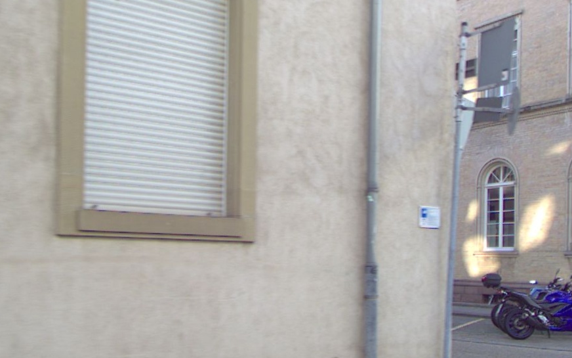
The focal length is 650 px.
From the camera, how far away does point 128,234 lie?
4.78m

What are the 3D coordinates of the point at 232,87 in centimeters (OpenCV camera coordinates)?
(-46, -72, 547)

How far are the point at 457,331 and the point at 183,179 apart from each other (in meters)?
10.2

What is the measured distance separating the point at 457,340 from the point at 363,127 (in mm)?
7144

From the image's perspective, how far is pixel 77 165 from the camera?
4716 millimetres

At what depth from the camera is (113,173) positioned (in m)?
4.93

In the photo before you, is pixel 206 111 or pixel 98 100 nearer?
pixel 98 100

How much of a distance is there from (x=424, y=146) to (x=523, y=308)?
26.0 feet

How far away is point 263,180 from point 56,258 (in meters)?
1.91

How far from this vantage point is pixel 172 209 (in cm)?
503

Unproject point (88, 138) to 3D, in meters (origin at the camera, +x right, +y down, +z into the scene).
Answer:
(-1.49, -0.29, 4.81)

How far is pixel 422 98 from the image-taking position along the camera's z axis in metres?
6.90

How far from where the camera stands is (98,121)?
192 inches

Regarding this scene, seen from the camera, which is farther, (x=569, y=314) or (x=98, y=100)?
(x=569, y=314)

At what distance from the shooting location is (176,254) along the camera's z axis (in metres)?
5.02

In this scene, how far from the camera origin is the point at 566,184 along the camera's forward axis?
62.3 feet

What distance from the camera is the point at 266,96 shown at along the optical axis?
5711mm

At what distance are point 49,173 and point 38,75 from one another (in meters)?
0.64

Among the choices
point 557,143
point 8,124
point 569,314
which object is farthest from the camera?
point 557,143

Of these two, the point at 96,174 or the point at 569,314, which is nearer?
the point at 96,174

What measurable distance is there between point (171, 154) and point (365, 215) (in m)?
1.96

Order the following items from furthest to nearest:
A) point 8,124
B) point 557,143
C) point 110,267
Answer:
1. point 557,143
2. point 110,267
3. point 8,124

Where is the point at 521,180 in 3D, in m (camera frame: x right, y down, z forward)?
(6.98, 0.11, 20.08)
